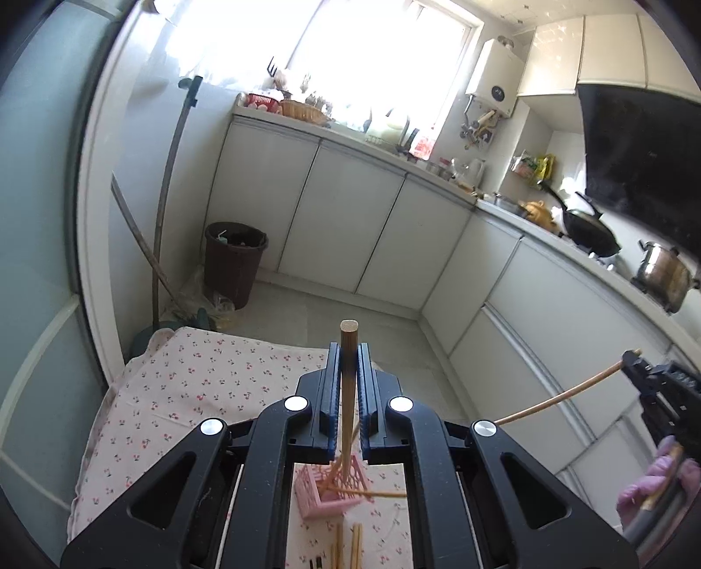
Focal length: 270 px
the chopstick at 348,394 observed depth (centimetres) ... 11.6
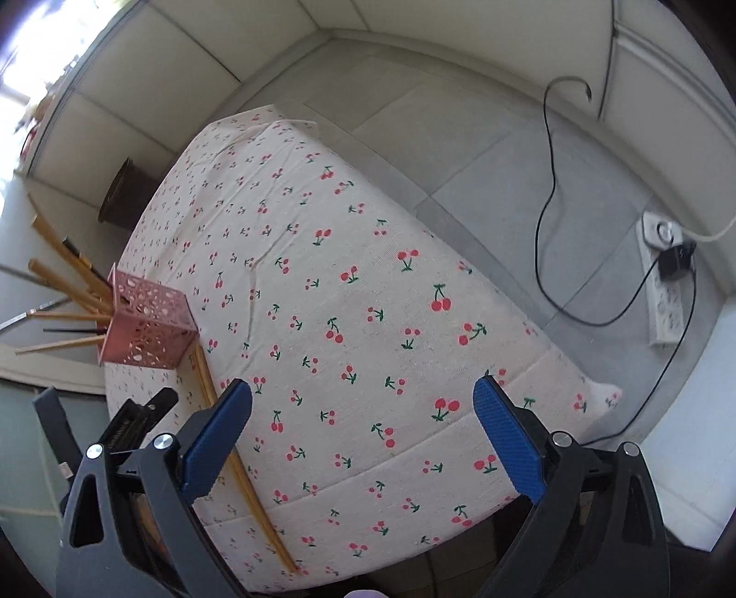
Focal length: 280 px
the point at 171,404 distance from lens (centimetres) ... 19.5
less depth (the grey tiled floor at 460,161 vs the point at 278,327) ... point at 278,327
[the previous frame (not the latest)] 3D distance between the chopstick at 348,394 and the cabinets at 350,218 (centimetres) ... 112.5
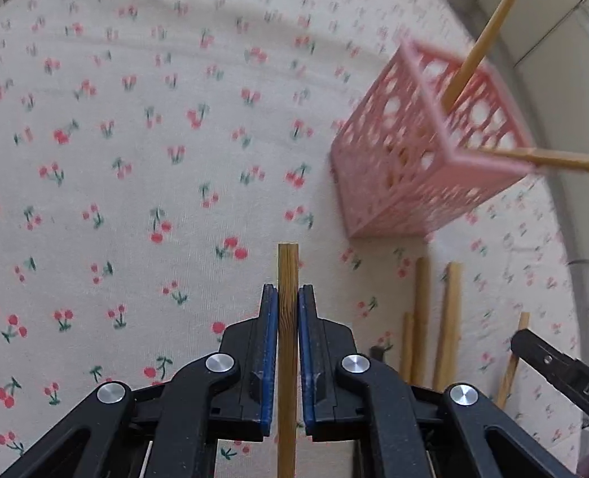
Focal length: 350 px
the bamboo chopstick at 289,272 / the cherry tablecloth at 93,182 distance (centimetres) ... 12.9
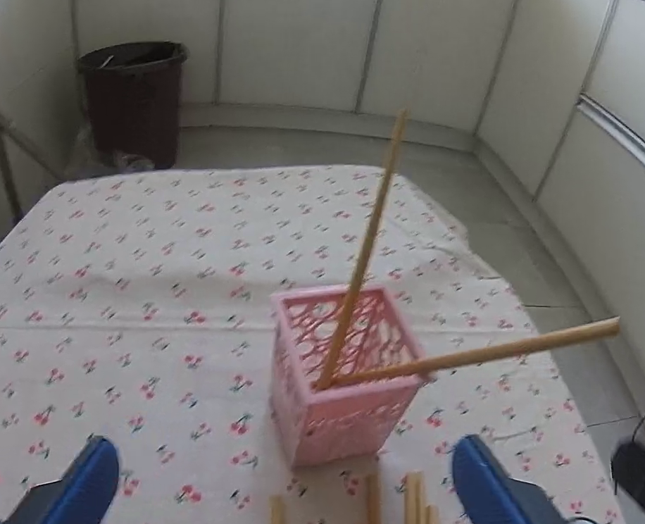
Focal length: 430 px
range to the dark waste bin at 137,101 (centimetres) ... 83.9
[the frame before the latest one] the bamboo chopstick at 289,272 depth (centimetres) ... 12.5
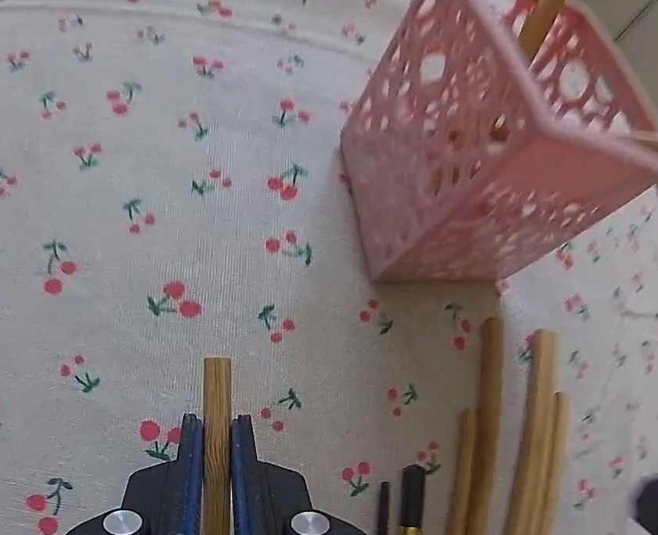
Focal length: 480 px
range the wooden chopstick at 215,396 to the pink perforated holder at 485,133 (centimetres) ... 9.8
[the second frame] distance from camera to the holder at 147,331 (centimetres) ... 21.6
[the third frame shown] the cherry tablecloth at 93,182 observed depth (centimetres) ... 17.2
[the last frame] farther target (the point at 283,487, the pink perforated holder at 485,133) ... pink perforated holder at 485,133
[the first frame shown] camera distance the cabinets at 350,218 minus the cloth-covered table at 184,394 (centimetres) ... 79.6
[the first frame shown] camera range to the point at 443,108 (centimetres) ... 145.5
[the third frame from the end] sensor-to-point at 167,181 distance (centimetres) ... 18.8
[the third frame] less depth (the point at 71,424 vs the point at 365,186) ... point at 71,424
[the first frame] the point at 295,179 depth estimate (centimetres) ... 106.4
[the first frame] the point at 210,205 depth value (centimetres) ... 105.5
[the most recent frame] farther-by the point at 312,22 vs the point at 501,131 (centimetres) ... 12.2
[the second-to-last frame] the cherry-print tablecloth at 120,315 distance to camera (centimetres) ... 34.7
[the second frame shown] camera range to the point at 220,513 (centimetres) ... 20.8
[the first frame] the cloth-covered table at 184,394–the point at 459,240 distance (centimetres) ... 132.3
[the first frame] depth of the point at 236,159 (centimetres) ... 98.1
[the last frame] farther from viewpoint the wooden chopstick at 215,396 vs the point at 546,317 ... point at 546,317
